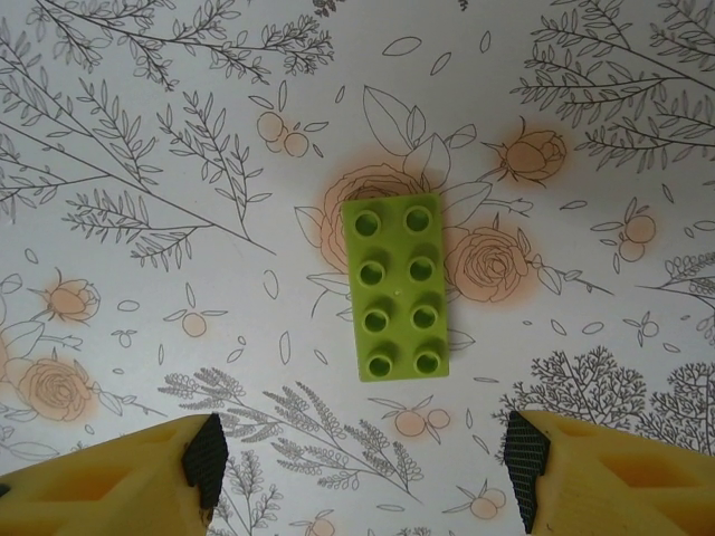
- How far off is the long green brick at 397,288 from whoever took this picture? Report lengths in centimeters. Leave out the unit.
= 14.6
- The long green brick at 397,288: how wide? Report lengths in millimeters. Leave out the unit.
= 31
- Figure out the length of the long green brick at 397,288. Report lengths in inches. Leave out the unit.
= 2.5
